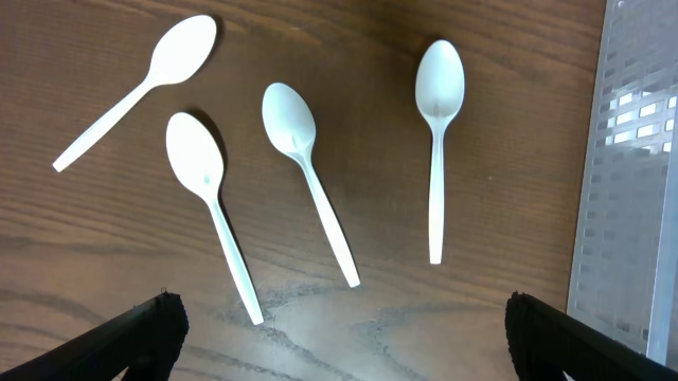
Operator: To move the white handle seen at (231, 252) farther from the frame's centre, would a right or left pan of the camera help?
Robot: Right
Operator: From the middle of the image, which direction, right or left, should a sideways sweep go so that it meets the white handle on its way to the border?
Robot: Left
